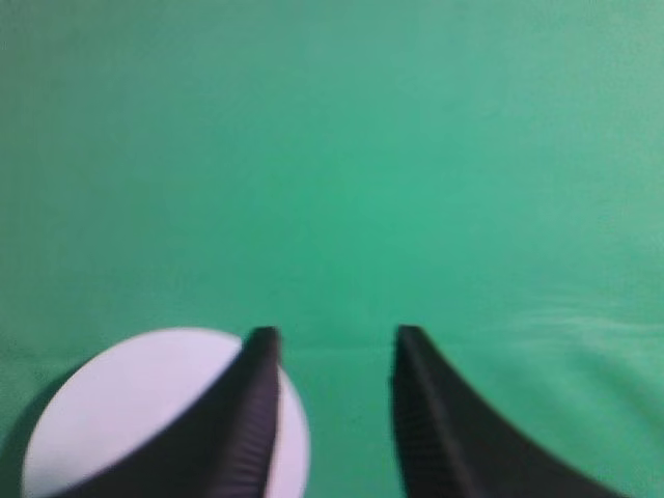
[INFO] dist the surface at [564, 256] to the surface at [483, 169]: 60 mm.
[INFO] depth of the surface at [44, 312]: 246 mm.
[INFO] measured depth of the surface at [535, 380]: 255 mm.
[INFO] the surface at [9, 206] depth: 250 mm.
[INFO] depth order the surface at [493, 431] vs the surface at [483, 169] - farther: The surface at [483, 169].
